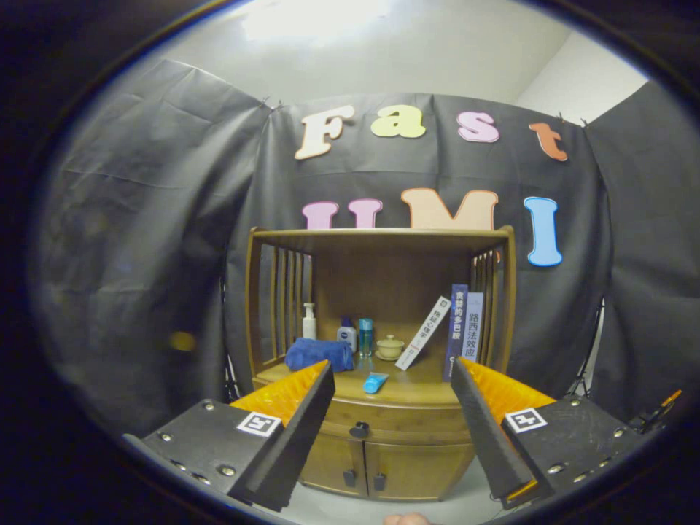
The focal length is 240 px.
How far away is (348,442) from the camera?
38.1 cm

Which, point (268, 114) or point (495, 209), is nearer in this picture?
point (495, 209)

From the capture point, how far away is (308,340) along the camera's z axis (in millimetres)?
670

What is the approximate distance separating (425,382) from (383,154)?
0.895 metres

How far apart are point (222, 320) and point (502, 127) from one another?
1516 mm

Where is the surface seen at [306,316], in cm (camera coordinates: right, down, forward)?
(-14.3, 19.5, 73.9)

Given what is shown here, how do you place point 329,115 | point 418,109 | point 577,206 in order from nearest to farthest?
point 577,206
point 418,109
point 329,115

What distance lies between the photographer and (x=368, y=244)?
0.574 meters

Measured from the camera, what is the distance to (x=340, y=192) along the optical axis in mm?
883

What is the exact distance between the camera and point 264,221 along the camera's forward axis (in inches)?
36.24

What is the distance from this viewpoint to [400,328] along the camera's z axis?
2.413 feet

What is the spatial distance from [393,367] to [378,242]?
391 mm

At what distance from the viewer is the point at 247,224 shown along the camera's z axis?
903 millimetres

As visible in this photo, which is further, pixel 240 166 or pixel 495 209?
pixel 240 166

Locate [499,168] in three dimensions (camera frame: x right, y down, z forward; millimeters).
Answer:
(550, -430, 723)

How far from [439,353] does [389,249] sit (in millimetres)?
413

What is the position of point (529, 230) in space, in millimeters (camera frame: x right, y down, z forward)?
(631, -142, 675)

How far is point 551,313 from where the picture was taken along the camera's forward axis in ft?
1.988

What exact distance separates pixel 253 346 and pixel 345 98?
127.4 cm

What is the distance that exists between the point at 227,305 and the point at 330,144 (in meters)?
0.873

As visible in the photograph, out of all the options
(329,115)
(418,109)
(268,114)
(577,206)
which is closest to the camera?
(577,206)

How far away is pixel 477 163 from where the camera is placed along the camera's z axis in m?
0.748

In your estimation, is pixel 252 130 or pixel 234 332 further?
pixel 252 130
